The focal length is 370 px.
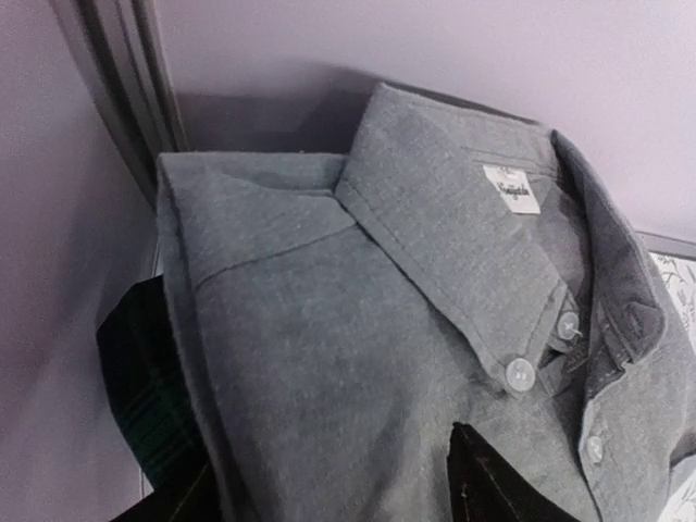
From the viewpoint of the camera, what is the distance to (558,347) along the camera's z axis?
13.2 cm

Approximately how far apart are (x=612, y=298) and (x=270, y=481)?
0.150m

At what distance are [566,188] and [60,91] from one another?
258 millimetres

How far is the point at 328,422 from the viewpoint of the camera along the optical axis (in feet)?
0.297

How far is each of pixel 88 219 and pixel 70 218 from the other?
0.064 feet

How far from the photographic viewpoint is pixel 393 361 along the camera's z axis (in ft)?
0.346

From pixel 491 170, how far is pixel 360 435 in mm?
126

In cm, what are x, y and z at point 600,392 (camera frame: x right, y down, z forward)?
(10.2, 5.4, 11.7)

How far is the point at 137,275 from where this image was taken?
0.240 meters

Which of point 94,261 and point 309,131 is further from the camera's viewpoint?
point 309,131

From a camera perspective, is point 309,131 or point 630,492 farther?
point 309,131

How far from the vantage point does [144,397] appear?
0.157m

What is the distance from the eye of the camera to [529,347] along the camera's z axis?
4.85 inches

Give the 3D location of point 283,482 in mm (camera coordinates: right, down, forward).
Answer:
(-15, 55, 78)

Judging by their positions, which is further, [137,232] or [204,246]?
[137,232]

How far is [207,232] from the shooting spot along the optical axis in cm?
10.2

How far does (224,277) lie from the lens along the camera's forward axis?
0.098m
